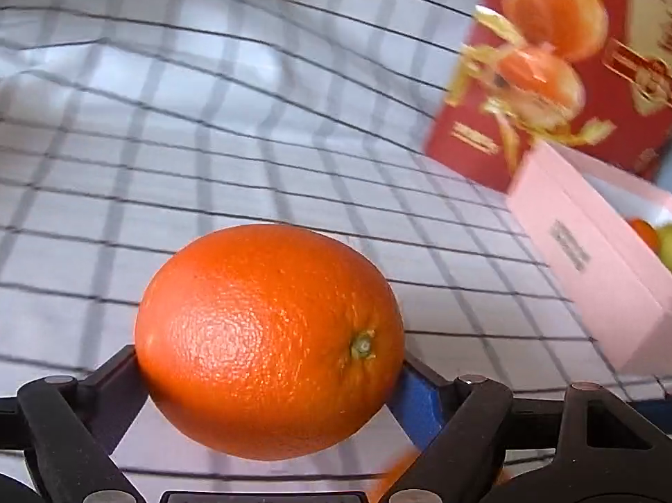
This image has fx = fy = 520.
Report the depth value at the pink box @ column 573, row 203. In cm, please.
approx. 32.4 cm

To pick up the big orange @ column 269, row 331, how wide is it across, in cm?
approx. 6.4 cm

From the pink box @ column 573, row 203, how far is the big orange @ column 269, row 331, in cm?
approx. 31.4 cm

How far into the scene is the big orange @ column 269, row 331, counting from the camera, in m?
approx. 0.107 m

